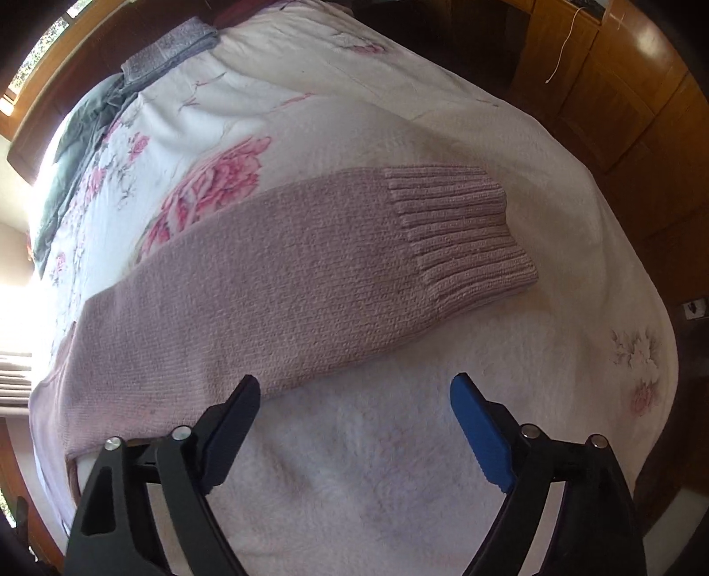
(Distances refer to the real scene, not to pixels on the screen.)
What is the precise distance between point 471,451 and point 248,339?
136mm

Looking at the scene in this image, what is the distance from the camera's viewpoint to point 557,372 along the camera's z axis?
0.417 ft

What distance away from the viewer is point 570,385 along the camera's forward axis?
0.12 metres

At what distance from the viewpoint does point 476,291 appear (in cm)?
12.9

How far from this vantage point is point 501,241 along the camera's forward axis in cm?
13.5

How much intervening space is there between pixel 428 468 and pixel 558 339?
0.363ft

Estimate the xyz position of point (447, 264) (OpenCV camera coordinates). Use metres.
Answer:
(0.047, -0.018, 0.130)

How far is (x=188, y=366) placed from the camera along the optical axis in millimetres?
140

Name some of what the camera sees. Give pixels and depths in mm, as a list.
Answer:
- ribbed cuff (461,231): 134 mm

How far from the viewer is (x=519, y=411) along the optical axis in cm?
12.4

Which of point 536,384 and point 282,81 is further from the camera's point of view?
point 282,81

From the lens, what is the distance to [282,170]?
0.15m

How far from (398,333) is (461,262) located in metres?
0.05

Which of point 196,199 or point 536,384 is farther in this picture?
point 196,199

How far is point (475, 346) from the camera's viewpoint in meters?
0.13

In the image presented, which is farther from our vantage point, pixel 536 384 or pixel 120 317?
pixel 120 317

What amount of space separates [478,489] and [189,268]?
218mm

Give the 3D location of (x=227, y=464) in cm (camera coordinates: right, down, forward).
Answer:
(-4.3, 5.5, 7.2)
